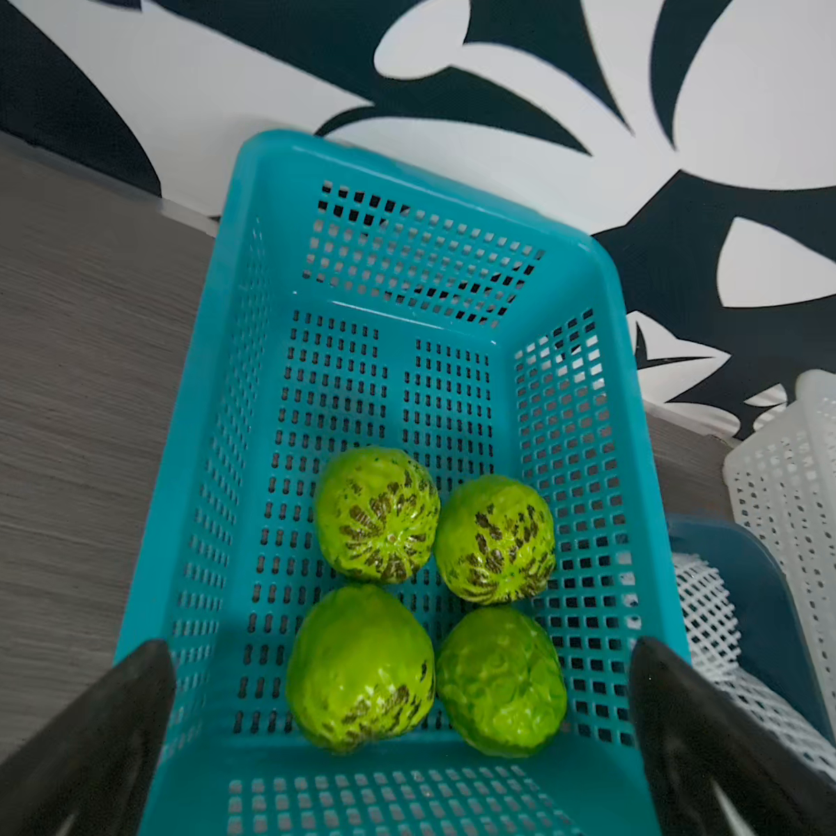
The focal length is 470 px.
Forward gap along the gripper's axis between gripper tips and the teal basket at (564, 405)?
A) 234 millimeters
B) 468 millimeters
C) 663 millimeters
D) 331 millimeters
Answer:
A
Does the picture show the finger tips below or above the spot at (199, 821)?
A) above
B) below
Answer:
A
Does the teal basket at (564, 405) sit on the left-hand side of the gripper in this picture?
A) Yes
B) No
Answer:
B
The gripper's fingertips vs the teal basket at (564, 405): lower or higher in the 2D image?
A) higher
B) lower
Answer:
B
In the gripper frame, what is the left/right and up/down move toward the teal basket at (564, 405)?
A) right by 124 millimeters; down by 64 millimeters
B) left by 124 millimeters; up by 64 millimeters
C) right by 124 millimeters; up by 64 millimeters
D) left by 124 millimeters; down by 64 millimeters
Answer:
A
